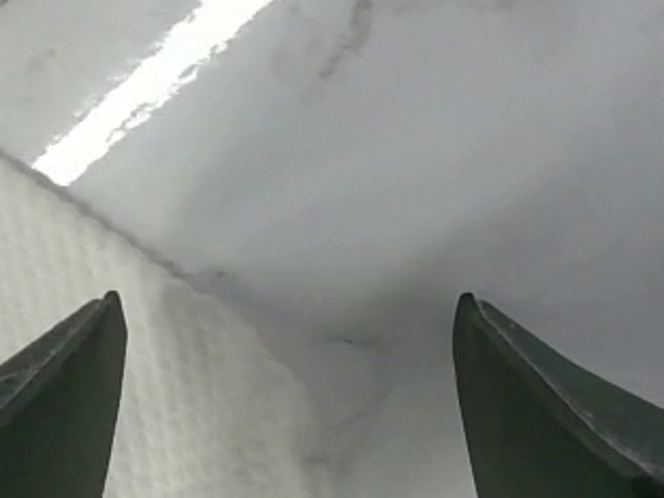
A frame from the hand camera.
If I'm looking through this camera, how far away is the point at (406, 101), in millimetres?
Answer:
150 mm
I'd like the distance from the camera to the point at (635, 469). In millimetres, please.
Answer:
79 mm
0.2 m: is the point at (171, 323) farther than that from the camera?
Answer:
No
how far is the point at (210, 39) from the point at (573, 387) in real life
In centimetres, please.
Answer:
9.2 cm
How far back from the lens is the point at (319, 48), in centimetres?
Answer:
15.1 cm
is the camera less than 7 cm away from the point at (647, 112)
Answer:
No
